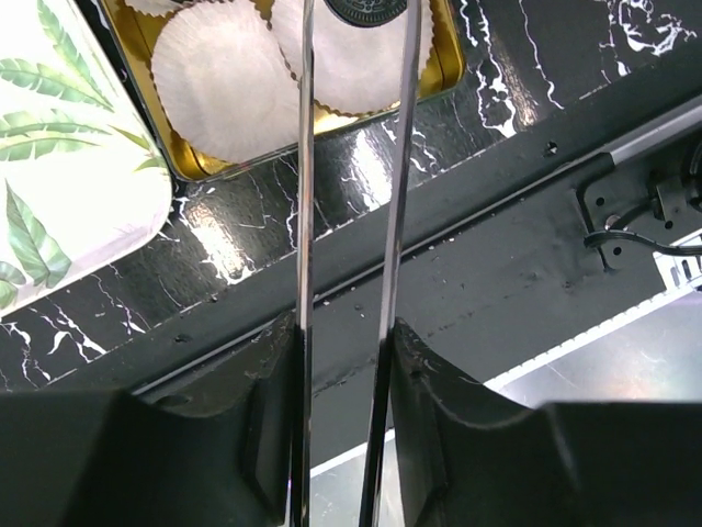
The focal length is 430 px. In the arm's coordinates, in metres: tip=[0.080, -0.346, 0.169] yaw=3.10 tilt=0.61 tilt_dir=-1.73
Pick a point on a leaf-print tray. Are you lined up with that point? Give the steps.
Leaf-print tray: pixel (86, 181)
Spot straight below the gripper: (331, 237)
Gap right in the image ≈ -0.160 m
Gap up in the image ≈ 0.039 m
Image right, in the arm's axes = (cos(yaw), sin(yaw)) = (cos(3.10), sin(3.10)) = (-0.999, 0.042)
Image up, in the arm's axes = (-sin(yaw), cos(yaw)) = (-0.042, -0.999)
Move = gap right * image right + gap up * image up = -0.160 * (-0.999, 0.042) + 0.039 * (-0.042, -0.999) = (0.158, -0.046) m
Goal = tip + move = (0.080, -0.346) + (0.158, -0.046) = (0.238, -0.392) m
Distance to move = sqrt(0.158^2 + (-0.046)^2) = 0.165 m
Lined up (within 0.02 m)? 0.165 >= 0.02, so no
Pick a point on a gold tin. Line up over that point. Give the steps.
Gold tin: pixel (135, 30)
Spot straight below the gripper: (331, 237)
Gap right in the image ≈ -0.115 m
Gap up in the image ≈ 0.126 m
Image right, in the arm's axes = (cos(yaw), sin(yaw)) = (cos(3.10), sin(3.10)) = (-0.999, 0.042)
Image up, in the arm's axes = (-sin(yaw), cos(yaw)) = (-0.042, -0.999)
Move = gap right * image right + gap up * image up = -0.115 * (-0.999, 0.042) + 0.126 * (-0.042, -0.999) = (0.110, -0.131) m
Goal = tip + move = (0.080, -0.346) + (0.110, -0.131) = (0.190, -0.477) m
Distance to move = sqrt(0.110^2 + (-0.131)^2) = 0.171 m
Lined up before moving (within 0.02 m)? 0.171 >= 0.02, so no
